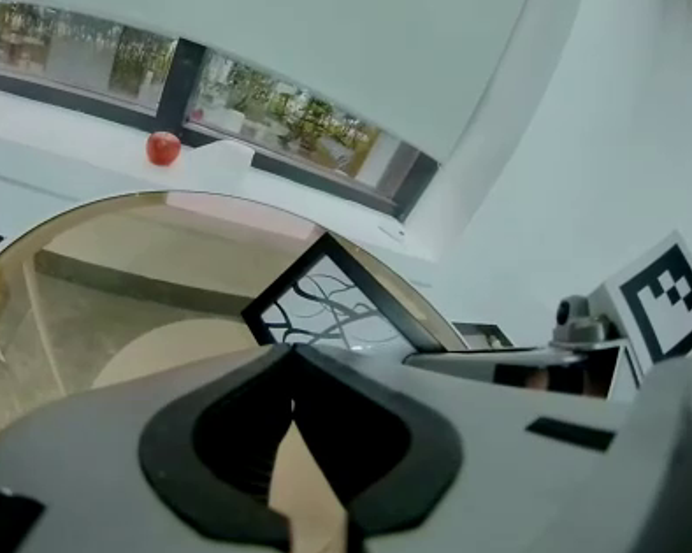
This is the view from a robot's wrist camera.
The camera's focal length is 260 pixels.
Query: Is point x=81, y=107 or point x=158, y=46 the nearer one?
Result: That's point x=81, y=107.
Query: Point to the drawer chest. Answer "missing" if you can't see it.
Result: missing
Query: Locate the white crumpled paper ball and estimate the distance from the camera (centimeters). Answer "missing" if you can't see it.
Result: missing
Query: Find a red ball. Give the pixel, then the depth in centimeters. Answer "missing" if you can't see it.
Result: x=164, y=148, 43.8 cm
